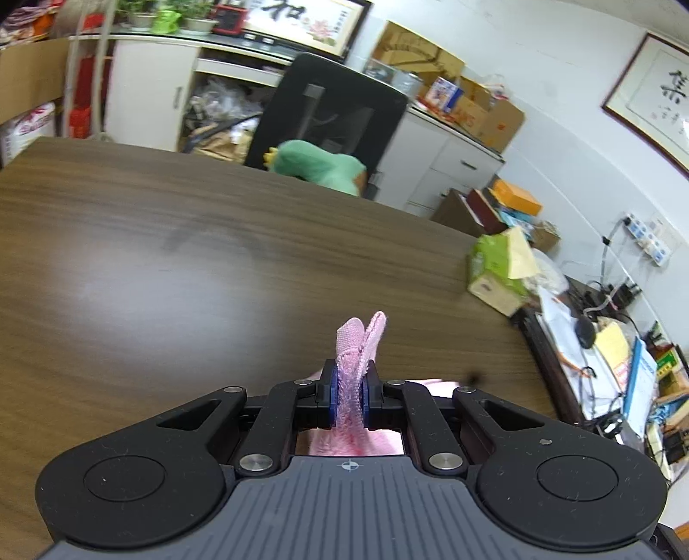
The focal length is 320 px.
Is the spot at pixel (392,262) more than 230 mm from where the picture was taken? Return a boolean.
True

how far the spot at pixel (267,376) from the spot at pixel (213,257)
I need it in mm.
~151 mm

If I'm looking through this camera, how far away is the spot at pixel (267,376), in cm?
It's roughly 27.5 cm from the lens.

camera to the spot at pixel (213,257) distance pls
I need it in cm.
Estimated at 33.4 cm.

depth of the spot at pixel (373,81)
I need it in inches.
Roughly 34.9 in.

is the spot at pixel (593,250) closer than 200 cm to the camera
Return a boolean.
True

